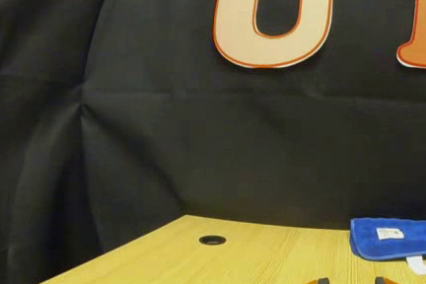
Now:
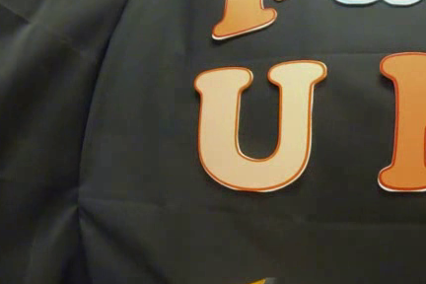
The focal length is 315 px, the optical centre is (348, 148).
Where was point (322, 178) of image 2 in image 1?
[340, 55]
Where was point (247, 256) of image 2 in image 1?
[256, 137]
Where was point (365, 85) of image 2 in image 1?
out of view
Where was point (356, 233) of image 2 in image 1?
[372, 114]
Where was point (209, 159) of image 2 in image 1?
[224, 40]
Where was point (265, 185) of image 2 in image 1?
[282, 61]
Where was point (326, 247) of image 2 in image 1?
[341, 128]
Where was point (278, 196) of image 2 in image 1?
[294, 72]
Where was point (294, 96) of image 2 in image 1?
out of view
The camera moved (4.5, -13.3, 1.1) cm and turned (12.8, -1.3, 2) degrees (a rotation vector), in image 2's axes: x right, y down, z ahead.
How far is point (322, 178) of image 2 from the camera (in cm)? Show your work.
In image 1: (340, 55)
Lens distortion: too large to triangulate
Estimated depth ~ 62.6 cm
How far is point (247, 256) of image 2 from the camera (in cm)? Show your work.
In image 1: (256, 137)
Lens distortion: too large to triangulate
Estimated depth ~ 62.8 cm
